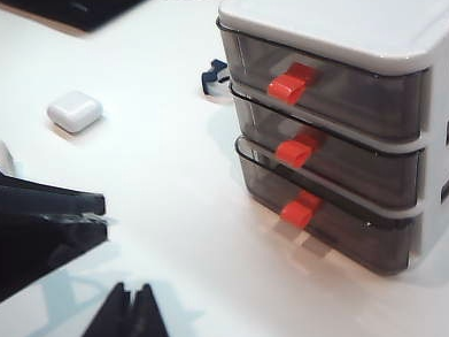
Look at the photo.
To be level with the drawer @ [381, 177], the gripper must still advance 165 mm.
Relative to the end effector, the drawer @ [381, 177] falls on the right.
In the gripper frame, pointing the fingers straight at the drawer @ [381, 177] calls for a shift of 115 mm to the right and 105 mm down.
